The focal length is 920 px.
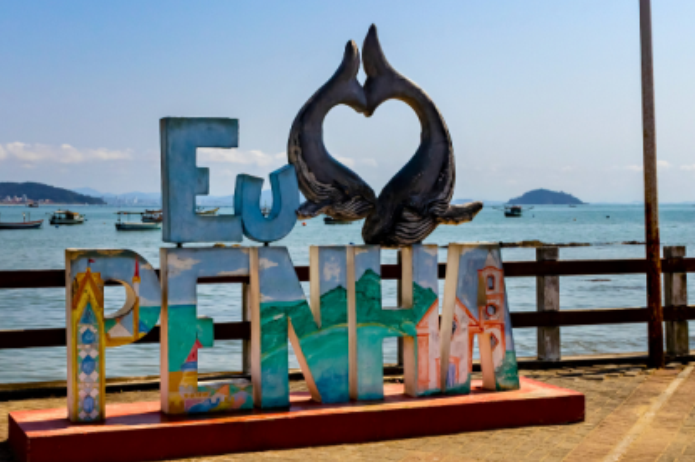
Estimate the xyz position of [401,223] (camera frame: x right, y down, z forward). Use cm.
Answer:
(52, -8, 917)

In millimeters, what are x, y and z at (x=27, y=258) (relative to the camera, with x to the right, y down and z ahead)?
(-22248, 1959, 62897)

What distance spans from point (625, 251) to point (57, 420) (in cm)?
7168

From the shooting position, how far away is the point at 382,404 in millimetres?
8528

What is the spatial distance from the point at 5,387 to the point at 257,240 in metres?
3.46

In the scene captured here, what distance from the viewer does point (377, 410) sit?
823 centimetres

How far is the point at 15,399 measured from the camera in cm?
948

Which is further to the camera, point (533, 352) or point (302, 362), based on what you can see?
point (533, 352)

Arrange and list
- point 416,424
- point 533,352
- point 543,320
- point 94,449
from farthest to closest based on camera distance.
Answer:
point 533,352 → point 543,320 → point 416,424 → point 94,449

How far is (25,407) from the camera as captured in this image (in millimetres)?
9100

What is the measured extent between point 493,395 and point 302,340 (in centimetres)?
192

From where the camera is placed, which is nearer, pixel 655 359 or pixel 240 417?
pixel 240 417

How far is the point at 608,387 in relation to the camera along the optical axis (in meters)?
10.7

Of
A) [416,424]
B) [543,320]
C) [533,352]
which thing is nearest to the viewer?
[416,424]

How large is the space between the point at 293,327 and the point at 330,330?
0.36m

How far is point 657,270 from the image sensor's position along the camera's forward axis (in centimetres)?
1214

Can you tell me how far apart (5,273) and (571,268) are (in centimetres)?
671

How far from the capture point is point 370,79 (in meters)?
9.20

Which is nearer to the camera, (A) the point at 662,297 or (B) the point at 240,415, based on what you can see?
(B) the point at 240,415

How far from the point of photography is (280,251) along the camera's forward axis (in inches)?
327

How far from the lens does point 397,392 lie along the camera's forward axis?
917cm

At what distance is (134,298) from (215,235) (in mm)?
869

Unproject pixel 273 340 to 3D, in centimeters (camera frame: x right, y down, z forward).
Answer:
(-66, 97, 823)
